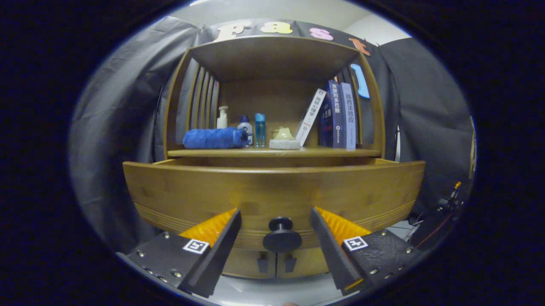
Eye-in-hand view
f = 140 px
(1) How far into the scene is the dish at 284,135, counting from the camera?
a: 165 millimetres b: 598 millimetres c: 87 millimetres d: 314 millimetres
Solution: d
(2) what's the real distance the dish at 284,135 to the rolled blue towel at 215,138
a: 166 millimetres b: 78 millimetres c: 354 millimetres
Solution: a
(3) What's the camera's distance to the wooden drawer at 273,187?
a: 77 millimetres b: 148 millimetres
Solution: b
